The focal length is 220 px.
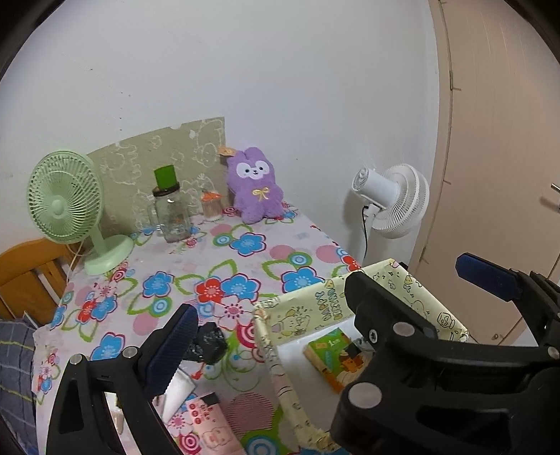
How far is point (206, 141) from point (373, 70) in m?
0.69

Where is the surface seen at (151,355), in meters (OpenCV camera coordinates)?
(-0.050, 0.048, 0.063)

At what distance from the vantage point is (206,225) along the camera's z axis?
1.918ft

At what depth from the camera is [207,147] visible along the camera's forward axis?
589mm

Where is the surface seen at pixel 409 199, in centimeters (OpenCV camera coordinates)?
(42.5, -10.0, 63.6)

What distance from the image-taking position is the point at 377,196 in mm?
694

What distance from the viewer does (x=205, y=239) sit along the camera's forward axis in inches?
20.61

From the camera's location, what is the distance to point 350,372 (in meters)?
0.20

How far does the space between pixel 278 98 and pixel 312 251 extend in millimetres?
475

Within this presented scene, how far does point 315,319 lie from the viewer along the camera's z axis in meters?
0.25

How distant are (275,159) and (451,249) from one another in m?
1.03

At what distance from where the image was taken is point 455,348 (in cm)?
3.9

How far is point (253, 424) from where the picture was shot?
0.17 metres

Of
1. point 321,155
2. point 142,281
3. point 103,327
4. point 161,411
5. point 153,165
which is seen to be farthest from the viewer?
point 321,155

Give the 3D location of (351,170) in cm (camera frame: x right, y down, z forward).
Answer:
(28.2, -23.0, 82.4)

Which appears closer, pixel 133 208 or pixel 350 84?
pixel 133 208

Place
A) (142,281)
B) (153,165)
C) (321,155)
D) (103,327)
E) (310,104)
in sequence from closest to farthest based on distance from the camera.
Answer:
(103,327), (142,281), (153,165), (310,104), (321,155)

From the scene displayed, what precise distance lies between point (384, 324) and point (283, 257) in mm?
388

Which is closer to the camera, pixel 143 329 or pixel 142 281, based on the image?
pixel 143 329

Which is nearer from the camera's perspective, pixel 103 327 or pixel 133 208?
pixel 103 327

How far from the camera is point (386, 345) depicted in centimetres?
5.0

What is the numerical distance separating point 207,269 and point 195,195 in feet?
0.99

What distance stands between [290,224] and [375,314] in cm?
49.9
